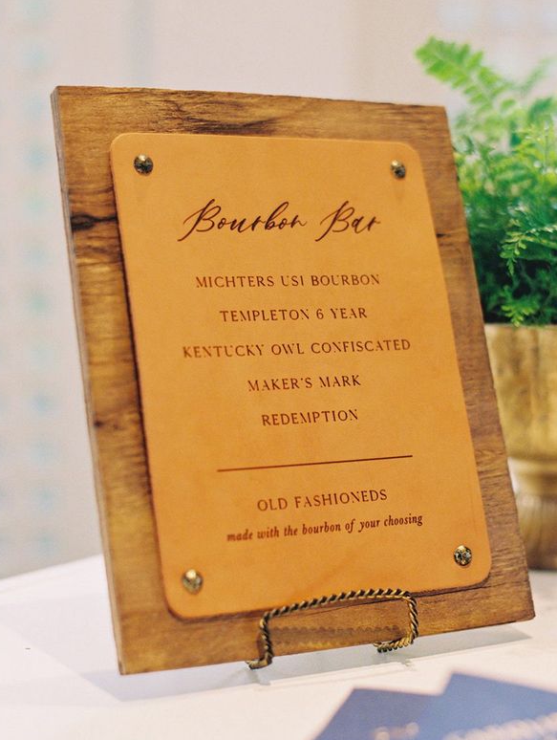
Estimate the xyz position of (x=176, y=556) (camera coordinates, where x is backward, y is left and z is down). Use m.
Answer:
(-0.53, 0.06, 0.11)

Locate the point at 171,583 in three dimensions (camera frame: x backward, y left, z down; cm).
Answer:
(-52, 6, 12)

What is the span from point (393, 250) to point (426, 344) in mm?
70

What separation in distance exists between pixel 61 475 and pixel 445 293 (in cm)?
124

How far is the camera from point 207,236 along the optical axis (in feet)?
1.92

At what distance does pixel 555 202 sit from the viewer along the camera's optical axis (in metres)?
0.75

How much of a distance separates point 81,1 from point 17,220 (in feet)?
1.35

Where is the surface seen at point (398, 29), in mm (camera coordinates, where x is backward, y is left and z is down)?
(-1608, -210, -593)

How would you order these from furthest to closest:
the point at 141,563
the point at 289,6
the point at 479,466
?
the point at 289,6
the point at 479,466
the point at 141,563

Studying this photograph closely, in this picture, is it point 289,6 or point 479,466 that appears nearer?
point 479,466

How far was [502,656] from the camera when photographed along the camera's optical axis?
579 mm

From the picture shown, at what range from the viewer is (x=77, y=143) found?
0.57m

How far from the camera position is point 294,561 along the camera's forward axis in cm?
55

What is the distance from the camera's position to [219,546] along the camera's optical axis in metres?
0.54

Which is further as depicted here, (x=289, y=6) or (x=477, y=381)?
(x=289, y=6)

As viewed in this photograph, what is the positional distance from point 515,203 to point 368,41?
3.08ft

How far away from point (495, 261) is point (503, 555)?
26 cm

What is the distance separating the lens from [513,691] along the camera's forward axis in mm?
410

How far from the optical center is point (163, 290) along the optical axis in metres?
0.56

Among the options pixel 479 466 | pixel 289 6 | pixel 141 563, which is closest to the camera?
pixel 141 563

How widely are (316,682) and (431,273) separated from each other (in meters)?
0.28

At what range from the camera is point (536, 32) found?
1672mm

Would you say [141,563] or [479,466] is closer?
[141,563]
